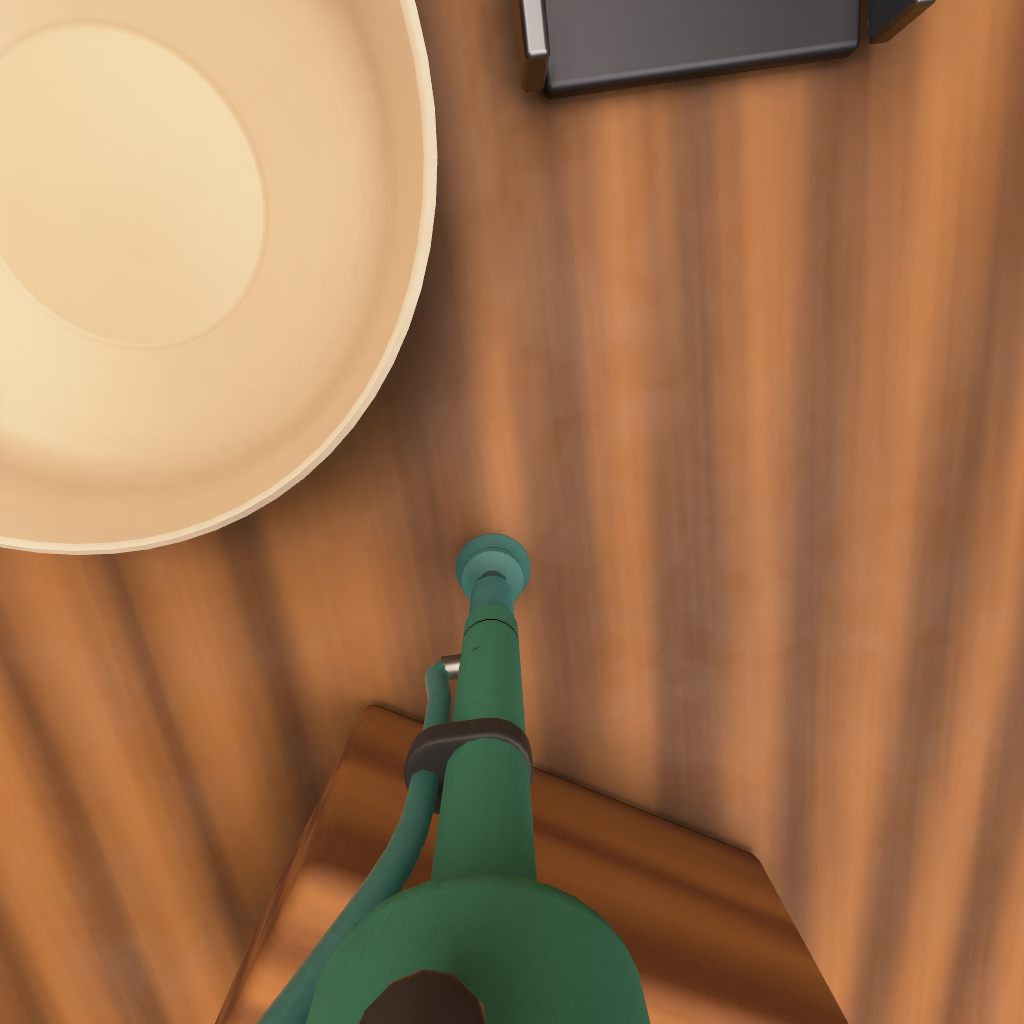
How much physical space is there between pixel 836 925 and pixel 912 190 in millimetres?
364

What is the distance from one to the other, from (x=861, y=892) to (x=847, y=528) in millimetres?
212

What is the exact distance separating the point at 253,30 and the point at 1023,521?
0.354 m

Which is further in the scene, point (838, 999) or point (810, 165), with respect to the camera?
point (838, 999)

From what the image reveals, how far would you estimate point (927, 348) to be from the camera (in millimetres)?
214

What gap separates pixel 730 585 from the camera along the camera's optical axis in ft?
0.780

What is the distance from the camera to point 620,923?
0.195 meters

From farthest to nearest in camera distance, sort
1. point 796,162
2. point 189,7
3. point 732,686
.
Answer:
1. point 732,686
2. point 796,162
3. point 189,7

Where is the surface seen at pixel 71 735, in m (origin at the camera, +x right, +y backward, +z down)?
(-0.205, -0.246, 0.104)

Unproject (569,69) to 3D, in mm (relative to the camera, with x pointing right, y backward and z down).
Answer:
(19, -178, -149)

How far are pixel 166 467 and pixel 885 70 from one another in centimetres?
29.6

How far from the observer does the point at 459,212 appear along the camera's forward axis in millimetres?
195

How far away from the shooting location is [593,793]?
0.257 metres

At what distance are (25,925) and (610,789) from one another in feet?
1.019

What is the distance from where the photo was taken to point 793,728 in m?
0.259

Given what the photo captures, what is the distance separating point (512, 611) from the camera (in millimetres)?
186

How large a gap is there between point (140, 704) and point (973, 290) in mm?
397

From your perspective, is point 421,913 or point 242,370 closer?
point 421,913

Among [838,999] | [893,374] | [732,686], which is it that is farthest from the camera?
[838,999]

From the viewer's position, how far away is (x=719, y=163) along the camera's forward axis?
0.194 metres

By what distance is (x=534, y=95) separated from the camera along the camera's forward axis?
0.187 meters

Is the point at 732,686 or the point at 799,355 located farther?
the point at 732,686

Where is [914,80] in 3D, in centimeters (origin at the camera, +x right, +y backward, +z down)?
(14.5, -19.0, -15.5)
